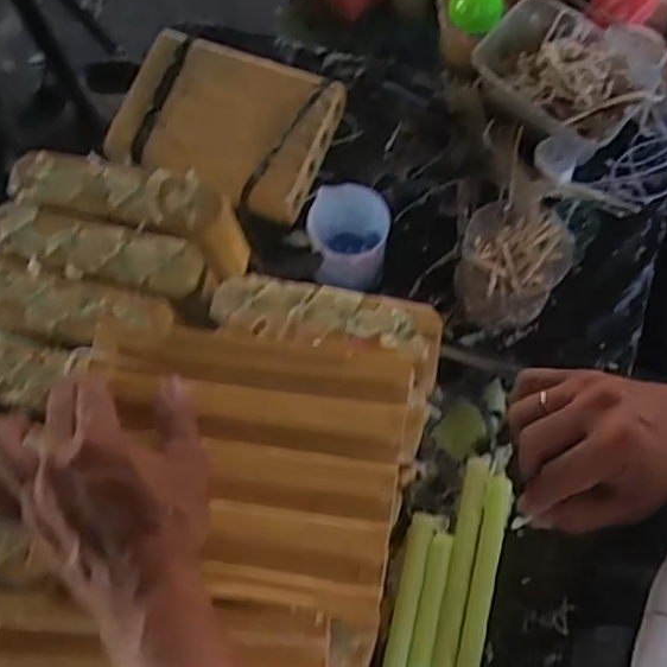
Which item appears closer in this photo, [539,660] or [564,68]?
[539,660]

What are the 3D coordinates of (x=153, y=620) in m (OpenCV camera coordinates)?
(-0.092, 0.147, 0.347)

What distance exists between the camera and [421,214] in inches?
29.47

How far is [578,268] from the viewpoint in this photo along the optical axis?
69.8 centimetres

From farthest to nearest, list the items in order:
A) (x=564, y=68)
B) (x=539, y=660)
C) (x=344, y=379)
(x=564, y=68) > (x=539, y=660) > (x=344, y=379)

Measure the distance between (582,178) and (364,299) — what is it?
1.191 ft

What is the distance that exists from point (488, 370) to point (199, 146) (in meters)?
0.399

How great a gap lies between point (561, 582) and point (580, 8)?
1.974 ft

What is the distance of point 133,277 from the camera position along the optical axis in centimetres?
52.8

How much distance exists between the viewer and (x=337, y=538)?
409mm

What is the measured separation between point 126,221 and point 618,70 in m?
0.497

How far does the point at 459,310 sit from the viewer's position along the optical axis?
69.3 cm

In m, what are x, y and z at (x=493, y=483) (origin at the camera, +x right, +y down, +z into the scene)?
(0.149, 0.140, 0.612)

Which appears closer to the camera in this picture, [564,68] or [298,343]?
[298,343]

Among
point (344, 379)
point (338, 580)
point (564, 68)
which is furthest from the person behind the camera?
point (564, 68)

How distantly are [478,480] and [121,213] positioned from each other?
38.0cm

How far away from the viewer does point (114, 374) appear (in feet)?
1.523

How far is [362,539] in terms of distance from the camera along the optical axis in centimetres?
40.6

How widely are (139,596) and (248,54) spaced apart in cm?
63.9

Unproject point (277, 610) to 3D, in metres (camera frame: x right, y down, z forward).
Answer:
(-0.033, 0.165, 0.396)

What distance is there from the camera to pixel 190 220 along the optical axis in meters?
0.527

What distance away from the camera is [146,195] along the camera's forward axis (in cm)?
54.1

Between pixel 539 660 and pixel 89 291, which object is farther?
pixel 539 660
